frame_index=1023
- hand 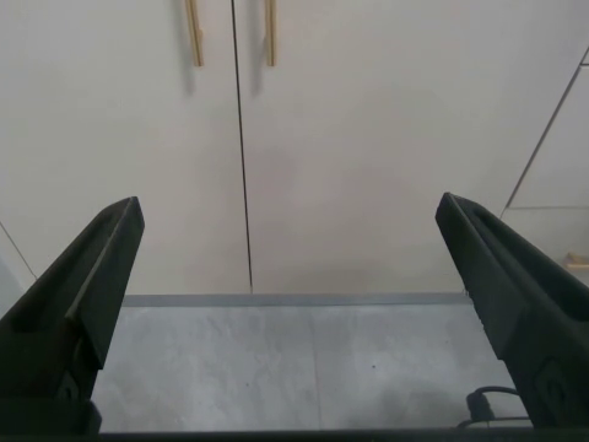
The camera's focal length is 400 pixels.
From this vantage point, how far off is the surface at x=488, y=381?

771 mm

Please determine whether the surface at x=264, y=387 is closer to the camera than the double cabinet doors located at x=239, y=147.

no

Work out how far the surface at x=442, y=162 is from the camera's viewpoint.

585 mm

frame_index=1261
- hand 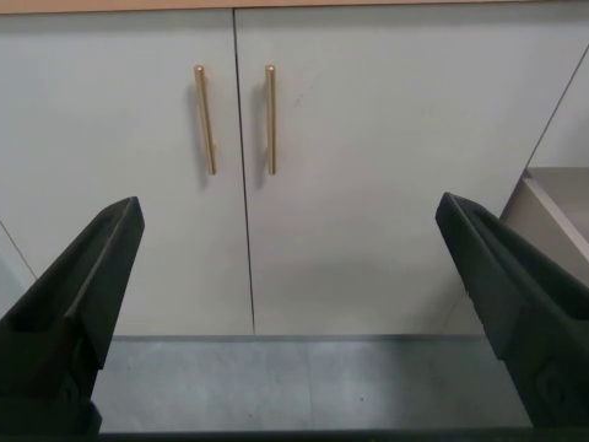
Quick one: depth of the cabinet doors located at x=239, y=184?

585 mm

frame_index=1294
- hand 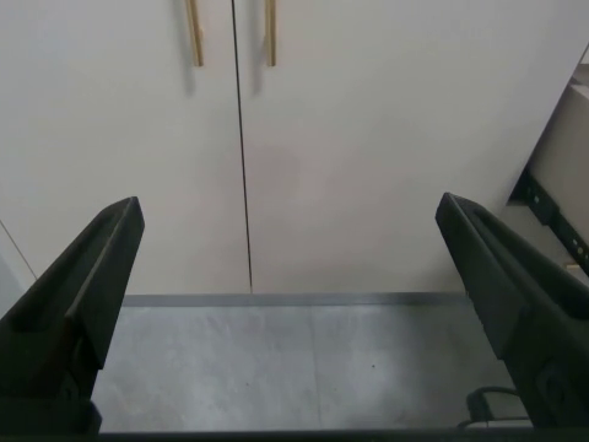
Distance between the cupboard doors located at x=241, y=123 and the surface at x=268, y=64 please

96 mm

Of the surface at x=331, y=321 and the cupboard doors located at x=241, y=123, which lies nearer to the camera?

the cupboard doors located at x=241, y=123

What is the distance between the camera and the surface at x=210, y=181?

580 mm

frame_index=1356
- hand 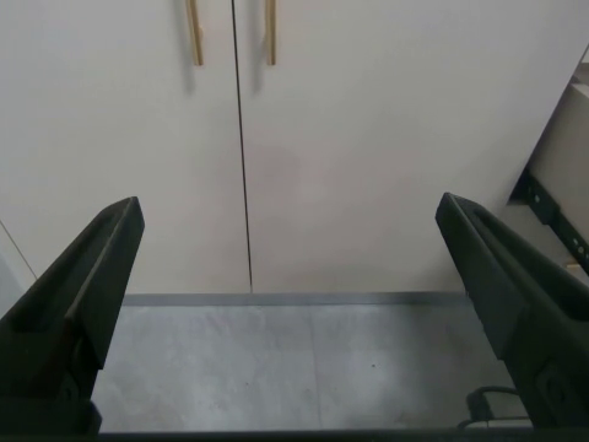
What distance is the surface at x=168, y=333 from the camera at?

802 mm

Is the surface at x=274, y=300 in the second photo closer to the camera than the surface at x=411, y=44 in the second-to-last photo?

no

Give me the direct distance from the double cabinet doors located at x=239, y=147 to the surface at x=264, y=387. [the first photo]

451 mm

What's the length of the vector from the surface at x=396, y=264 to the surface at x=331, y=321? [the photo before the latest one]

206 mm

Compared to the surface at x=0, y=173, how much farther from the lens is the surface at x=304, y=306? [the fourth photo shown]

330 mm

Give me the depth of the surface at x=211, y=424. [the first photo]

688 mm

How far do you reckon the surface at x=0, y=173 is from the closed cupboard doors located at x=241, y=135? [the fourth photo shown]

352 mm

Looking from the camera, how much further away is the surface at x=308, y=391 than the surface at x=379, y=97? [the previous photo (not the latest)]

227 mm

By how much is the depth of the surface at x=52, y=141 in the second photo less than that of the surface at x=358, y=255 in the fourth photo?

196 mm

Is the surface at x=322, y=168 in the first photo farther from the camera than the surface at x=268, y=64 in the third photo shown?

yes

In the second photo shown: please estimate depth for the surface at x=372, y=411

862 mm

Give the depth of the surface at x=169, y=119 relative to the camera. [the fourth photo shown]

510 mm

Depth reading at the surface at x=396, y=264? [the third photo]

729 mm

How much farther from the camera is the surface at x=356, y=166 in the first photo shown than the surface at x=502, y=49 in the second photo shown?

101 mm

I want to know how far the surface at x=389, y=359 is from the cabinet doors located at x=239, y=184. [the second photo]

602 mm

